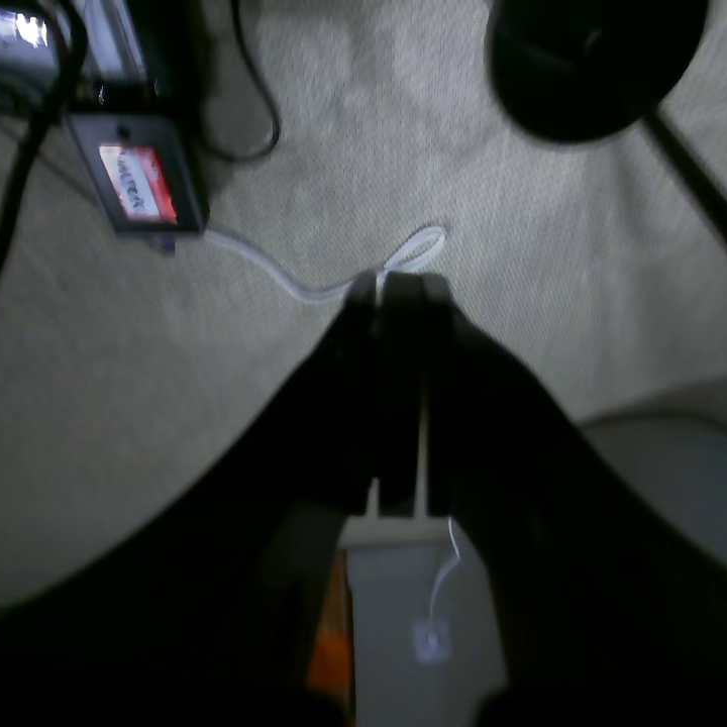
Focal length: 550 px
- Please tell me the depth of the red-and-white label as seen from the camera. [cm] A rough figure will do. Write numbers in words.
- fifty-one centimetres
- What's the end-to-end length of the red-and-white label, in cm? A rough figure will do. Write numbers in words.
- seven centimetres
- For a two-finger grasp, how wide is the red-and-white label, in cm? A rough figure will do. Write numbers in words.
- five centimetres
